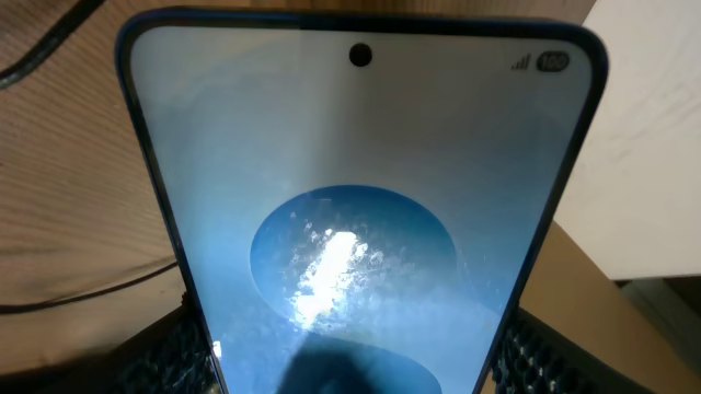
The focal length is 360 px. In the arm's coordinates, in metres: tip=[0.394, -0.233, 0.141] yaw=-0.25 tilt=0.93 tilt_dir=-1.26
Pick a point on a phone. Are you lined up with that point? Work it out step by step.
Phone: pixel (362, 140)
Where the gripper would land if lowered vertically: (349, 323)
Offset right in the image ≈ 0.019 m
Offset up in the image ≈ 0.044 m
Image right, in the arm's axes = (cos(yaw), sin(yaw)) = (cos(-0.25), sin(-0.25)) = (0.969, -0.247)
Image up, in the arm's axes = (-sin(yaw), cos(yaw)) = (0.247, 0.969)
Move = offset right × image right + offset up × image up = 0.019 × (0.969, -0.247) + 0.044 × (0.247, 0.969) = (0.029, 0.038) m
Goal = tip + move = (0.394, -0.233) + (0.029, 0.038) = (0.423, -0.195) m
Distance to move = √(0.029² + 0.038²) = 0.048 m
Lined up (within 0.02 m)? 0.048 ≥ 0.02, so no
